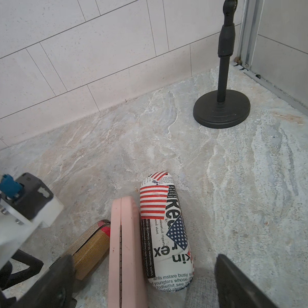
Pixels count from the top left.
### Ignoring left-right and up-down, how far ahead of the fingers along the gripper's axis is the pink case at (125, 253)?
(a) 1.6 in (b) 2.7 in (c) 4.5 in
b

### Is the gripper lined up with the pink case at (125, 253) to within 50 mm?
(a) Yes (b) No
b

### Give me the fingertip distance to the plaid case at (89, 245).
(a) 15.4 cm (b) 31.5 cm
a

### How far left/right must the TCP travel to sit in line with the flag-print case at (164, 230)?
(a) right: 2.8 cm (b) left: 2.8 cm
a

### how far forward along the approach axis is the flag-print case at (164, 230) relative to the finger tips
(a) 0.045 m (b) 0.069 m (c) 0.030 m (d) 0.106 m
d

